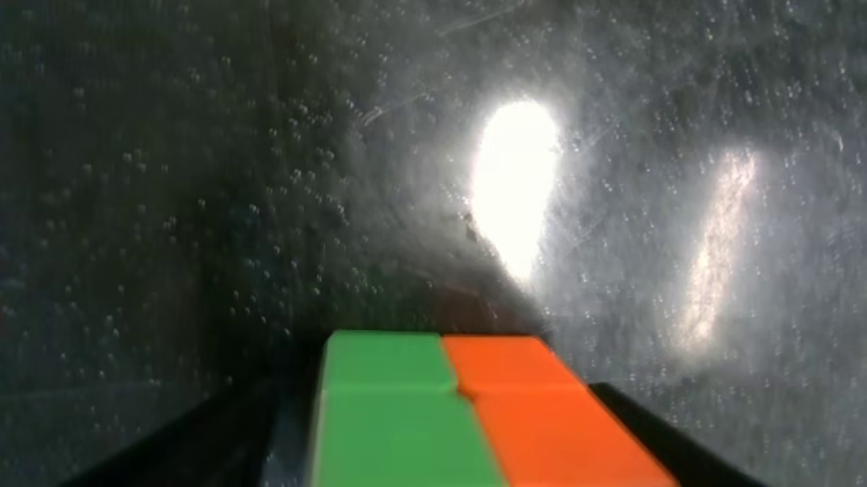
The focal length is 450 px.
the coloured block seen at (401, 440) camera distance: 7 cm
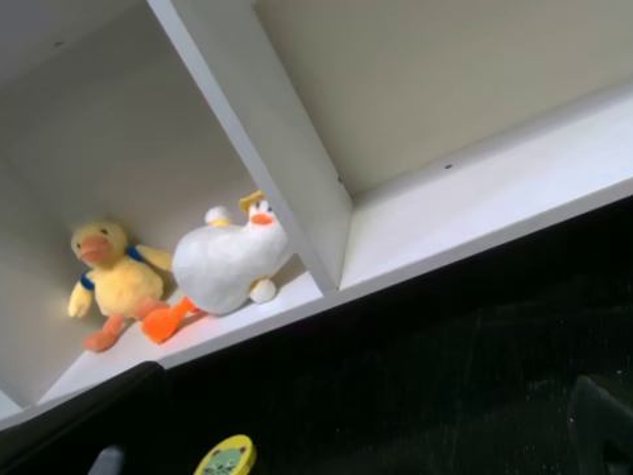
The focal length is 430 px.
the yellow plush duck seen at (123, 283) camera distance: 44 cm
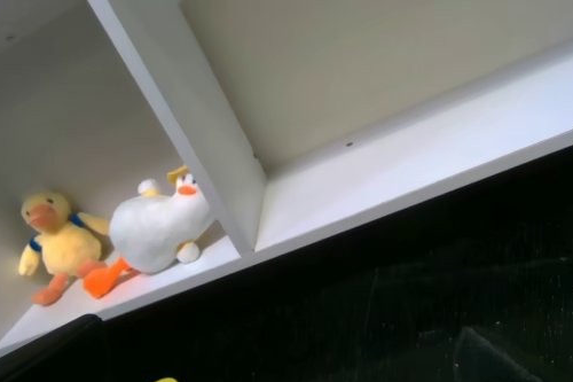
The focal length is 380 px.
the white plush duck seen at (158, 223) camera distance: 35 cm
